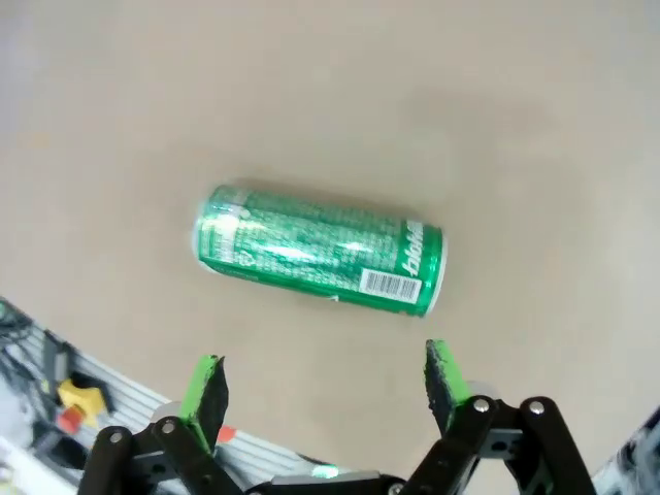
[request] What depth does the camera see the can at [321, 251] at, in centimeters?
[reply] Close to 18.4 centimeters.
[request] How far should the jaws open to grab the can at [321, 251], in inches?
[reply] The can at [321, 251]: about 1.9 inches.
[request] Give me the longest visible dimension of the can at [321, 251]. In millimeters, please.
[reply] 131 millimeters end to end.
